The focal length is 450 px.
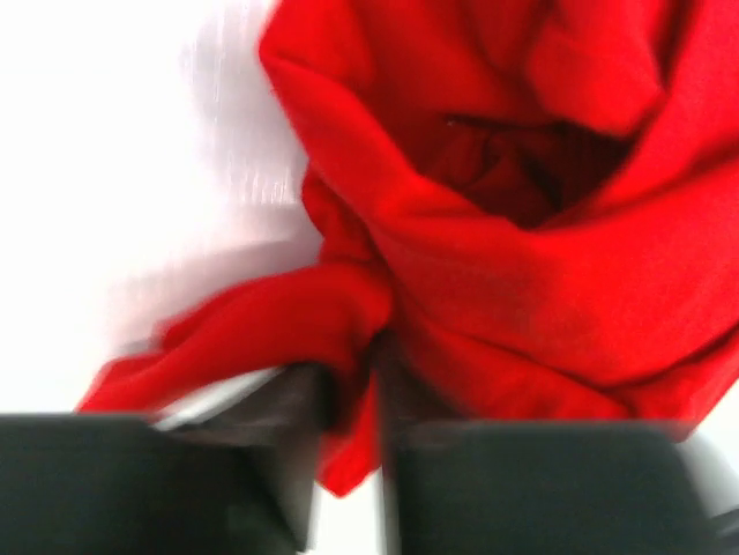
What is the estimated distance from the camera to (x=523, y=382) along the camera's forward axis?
0.409 feet

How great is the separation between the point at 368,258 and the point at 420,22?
0.198ft

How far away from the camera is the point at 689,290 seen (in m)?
0.106

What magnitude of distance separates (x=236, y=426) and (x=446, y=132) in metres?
0.095

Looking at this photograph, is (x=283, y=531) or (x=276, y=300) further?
(x=276, y=300)

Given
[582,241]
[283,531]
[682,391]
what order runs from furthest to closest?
[682,391] → [582,241] → [283,531]

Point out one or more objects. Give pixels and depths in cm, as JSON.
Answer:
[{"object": "red cloth", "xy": [520, 266], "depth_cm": 10.0}]

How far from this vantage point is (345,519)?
188mm

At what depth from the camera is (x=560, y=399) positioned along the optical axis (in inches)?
4.91

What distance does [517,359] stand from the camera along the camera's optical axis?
0.407ft

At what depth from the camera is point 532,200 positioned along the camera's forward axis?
5.12 inches

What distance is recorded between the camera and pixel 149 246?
0.117m

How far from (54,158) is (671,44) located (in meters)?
0.138

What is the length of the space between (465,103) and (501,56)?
1.5 centimetres

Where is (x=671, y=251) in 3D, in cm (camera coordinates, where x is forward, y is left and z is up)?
(10.1, -6.7, 0.7)

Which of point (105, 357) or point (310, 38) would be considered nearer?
point (310, 38)

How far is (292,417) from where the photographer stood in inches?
3.07

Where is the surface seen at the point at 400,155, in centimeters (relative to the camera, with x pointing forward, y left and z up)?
(10.4, -0.6, 2.9)
